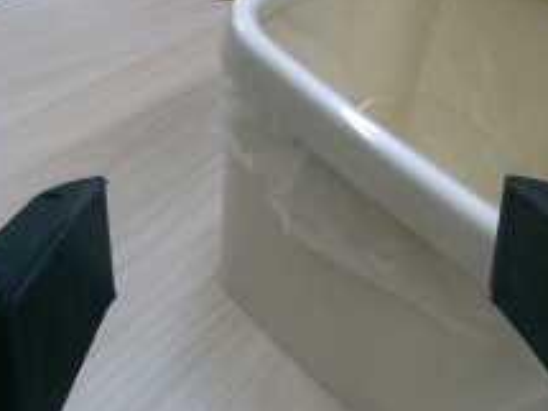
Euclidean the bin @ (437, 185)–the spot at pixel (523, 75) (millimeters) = 158
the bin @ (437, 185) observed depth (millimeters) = 141
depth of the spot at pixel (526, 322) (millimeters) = 91
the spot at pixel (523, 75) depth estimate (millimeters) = 265
